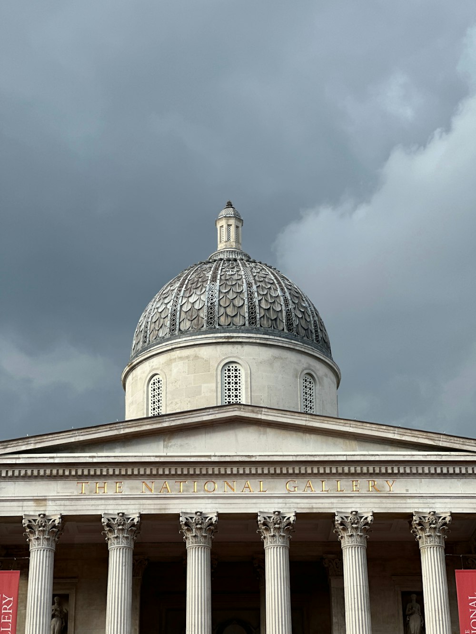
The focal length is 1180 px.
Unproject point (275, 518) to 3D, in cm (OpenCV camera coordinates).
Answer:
(133, 710, 4144)

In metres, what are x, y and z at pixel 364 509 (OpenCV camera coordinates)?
(4.48, 6.83, 41.72)

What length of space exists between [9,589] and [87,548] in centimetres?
646

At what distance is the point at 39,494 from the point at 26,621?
441 centimetres

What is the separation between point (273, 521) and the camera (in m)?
41.4

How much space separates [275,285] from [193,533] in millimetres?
16169

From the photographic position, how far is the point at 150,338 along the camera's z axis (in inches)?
2106

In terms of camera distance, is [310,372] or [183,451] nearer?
[183,451]

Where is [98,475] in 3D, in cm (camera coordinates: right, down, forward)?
(-496, 564, 4191)

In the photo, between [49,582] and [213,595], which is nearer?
[49,582]

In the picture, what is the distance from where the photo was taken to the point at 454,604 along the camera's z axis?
147ft

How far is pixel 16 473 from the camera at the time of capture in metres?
41.8

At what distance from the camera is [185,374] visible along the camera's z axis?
50781mm

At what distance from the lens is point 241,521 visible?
43250mm

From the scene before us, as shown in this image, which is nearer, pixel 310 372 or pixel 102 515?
pixel 102 515

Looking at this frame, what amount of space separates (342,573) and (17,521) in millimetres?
12930

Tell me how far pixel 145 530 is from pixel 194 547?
171 inches

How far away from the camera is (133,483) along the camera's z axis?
4200 centimetres

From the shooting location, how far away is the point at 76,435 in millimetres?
42438

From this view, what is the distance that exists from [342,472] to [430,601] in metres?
5.40

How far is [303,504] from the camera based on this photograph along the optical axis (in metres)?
41.8
